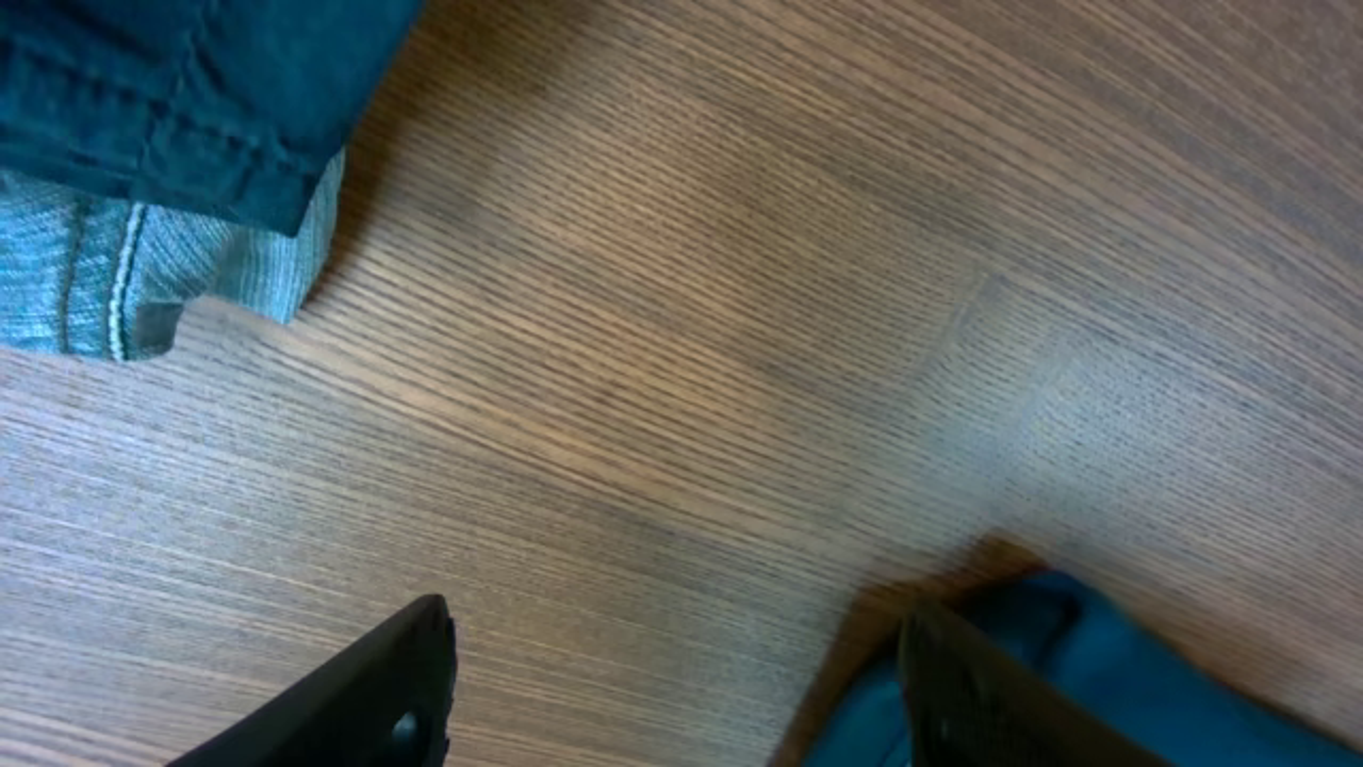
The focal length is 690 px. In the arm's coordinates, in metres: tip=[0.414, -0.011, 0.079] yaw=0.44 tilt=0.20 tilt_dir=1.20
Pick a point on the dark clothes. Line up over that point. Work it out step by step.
Dark clothes: pixel (173, 88)
Where the gripper would land: (628, 406)
Error right in the picture ≈ -0.064 m
Error up in the picture ≈ 0.070 m
Picture right, in the arm's axes = (cos(yaw), sin(yaw)) = (cos(0.44), sin(0.44)) = (0.905, 0.426)
Picture up, in the arm's axes = (-sin(yaw), cos(yaw)) = (-0.426, 0.905)
Move = error right * picture right + error up * picture up = -0.064 * (0.905, 0.426) + 0.070 * (-0.426, 0.905) = (-0.088, 0.036) m
Target = tip + move = (0.414, -0.011) + (-0.088, 0.036) = (0.326, 0.025) m
Distance to move = sqrt((-0.088)^2 + 0.036^2) = 0.095 m
Lined up before the move (within 0.02 m)? 0.095 >= 0.02, so no
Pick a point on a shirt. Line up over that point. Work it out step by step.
Shirt: pixel (1108, 661)
Where the gripper would land: (628, 406)
Error right in the picture ≈ 0.152 m
Error up in the picture ≈ -0.090 m
Picture right, in the arm's axes = (cos(yaw), sin(yaw)) = (cos(0.44), sin(0.44)) = (0.905, 0.426)
Picture up, in the arm's axes = (-sin(yaw), cos(yaw)) = (-0.426, 0.905)
Move = error right * picture right + error up * picture up = 0.152 * (0.905, 0.426) + (-0.090) * (-0.426, 0.905) = (0.176, -0.017) m
Target = tip + move = (0.414, -0.011) + (0.176, -0.017) = (0.590, -0.028) m
Distance to move = sqrt(0.176^2 + (-0.017)^2) = 0.177 m
Lined up before the move (within 0.02 m)? 0.177 >= 0.02, so no
